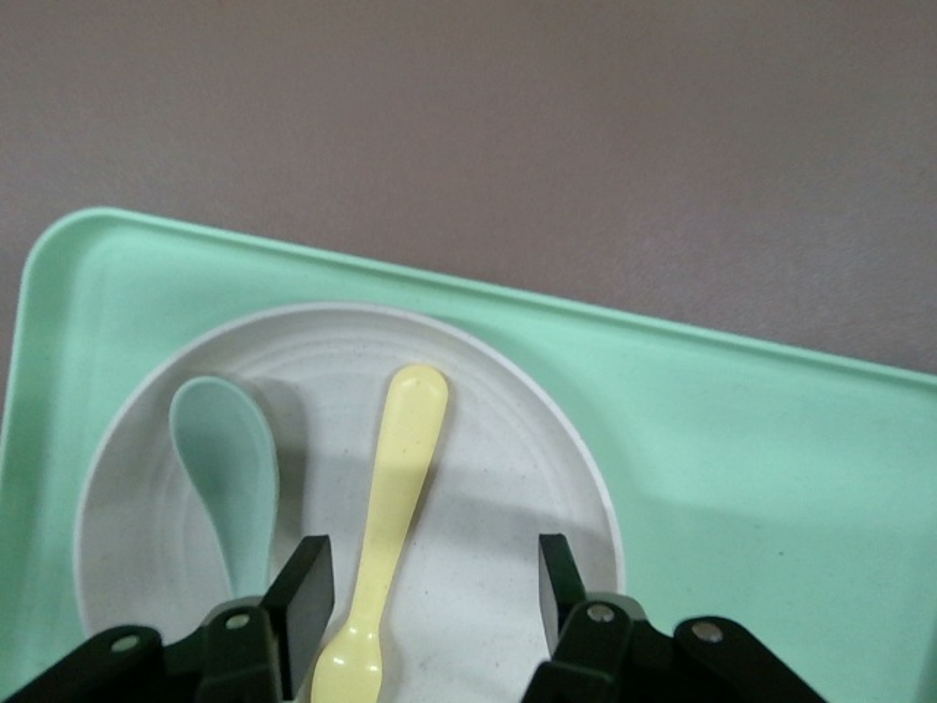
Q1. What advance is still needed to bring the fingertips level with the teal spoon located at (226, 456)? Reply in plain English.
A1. Along where the gripper points, the separation between its tips and the teal spoon located at (226, 456) is 4.5 cm.

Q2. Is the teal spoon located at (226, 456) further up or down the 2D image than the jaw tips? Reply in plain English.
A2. In the 2D image, the teal spoon located at (226, 456) appears further up.

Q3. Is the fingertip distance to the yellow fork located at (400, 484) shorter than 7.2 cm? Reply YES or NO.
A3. YES

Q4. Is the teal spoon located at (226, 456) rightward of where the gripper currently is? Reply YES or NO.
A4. NO

